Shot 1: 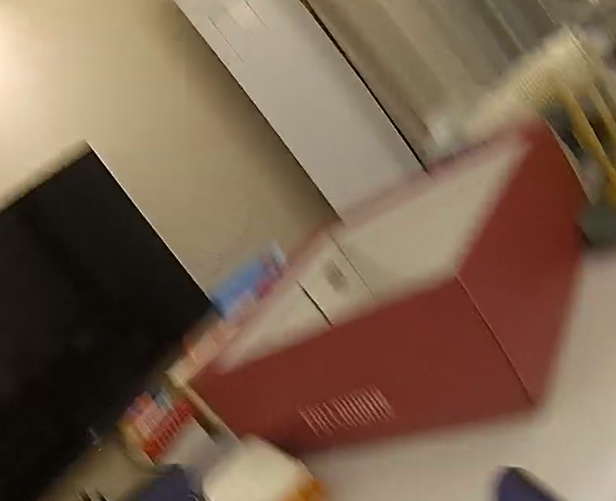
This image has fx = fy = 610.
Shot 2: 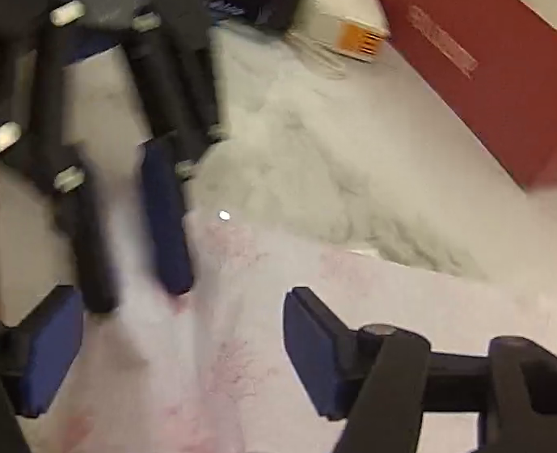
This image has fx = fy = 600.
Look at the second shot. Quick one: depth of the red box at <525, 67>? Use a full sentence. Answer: Relative to the camera, the red box at <525, 67> sits at a depth of 1.3 ft.
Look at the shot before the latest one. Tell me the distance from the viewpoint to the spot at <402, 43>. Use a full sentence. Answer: The spot at <402, 43> is at a depth of 7.7 ft.
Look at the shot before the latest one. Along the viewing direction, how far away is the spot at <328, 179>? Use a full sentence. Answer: The camera is separated from the spot at <328, 179> by 7.4 ft.
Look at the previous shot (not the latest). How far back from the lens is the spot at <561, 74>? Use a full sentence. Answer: The spot at <561, 74> sits 2.1 ft from the camera.
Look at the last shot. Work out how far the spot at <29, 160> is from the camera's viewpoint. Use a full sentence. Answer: The spot at <29, 160> sits 0.6 ft from the camera.
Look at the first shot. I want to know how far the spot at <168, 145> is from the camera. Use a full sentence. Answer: The distance between the lens and the spot at <168, 145> is 7.0 ft.
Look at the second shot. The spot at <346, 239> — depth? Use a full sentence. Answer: The estimated depth of the spot at <346, 239> from the camera is 1.0 ft.
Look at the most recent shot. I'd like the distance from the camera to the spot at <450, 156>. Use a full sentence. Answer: The spot at <450, 156> sits 1.4 ft from the camera.
